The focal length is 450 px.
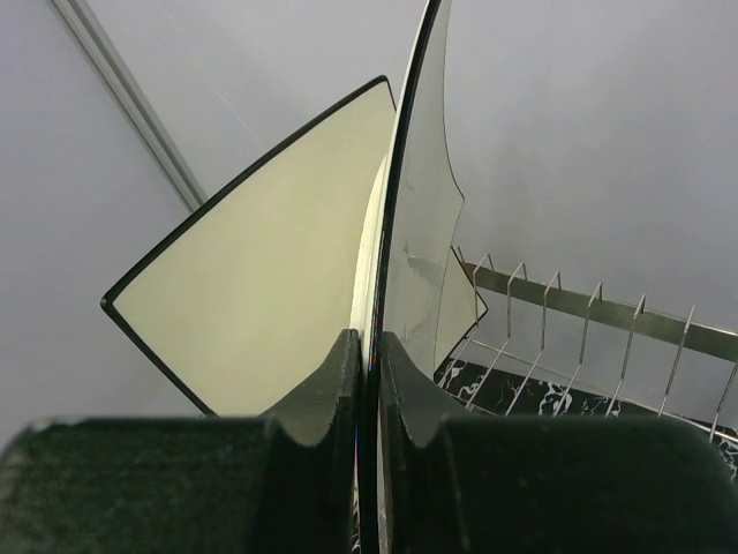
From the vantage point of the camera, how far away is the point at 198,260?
223mm

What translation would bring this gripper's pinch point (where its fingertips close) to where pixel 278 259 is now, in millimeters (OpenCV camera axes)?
(-52, -32, 106)

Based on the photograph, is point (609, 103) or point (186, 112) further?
point (186, 112)

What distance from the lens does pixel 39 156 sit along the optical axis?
57.3cm

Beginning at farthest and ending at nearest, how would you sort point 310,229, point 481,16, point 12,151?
1. point 12,151
2. point 481,16
3. point 310,229

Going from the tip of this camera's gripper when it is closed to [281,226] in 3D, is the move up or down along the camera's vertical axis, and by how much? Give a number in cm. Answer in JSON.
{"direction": "up", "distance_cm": 5.1}

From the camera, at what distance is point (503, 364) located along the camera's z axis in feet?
2.366

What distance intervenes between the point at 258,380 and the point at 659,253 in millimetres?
407

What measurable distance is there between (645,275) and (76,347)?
74.6 centimetres

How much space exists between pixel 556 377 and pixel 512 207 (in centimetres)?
32.3

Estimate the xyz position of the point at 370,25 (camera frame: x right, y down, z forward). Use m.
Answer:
(-0.003, -0.239, 0.419)

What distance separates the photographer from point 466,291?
1.240 ft

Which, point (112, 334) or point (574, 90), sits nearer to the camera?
point (574, 90)

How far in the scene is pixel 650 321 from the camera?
30.3 cm

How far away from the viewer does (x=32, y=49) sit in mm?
550

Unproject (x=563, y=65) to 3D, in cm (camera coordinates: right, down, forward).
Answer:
(15.5, -17.7, 36.6)

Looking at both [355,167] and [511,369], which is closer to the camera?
[355,167]

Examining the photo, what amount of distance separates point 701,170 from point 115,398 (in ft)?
2.670

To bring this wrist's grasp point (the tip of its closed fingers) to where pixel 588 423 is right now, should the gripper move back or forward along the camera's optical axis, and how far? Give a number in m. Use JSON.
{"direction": "back", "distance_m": 0.116}

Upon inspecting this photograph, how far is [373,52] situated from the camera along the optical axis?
437mm

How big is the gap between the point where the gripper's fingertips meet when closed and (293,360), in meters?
0.130

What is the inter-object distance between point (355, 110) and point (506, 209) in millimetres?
267

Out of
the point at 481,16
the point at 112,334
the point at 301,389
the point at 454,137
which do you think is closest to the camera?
the point at 301,389

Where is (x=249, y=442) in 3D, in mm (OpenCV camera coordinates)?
(-10, 13, 35)

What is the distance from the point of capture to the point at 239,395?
245 millimetres

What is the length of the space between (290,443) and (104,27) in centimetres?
73.1

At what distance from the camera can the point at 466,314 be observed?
0.382m
